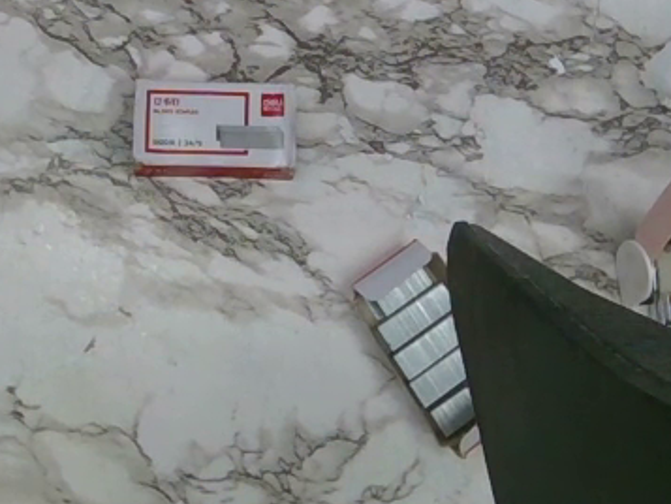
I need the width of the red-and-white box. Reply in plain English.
The red-and-white box is approximately 3.9 centimetres in width.
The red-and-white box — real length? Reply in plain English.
The longest visible dimension of the red-and-white box is 6.6 centimetres.
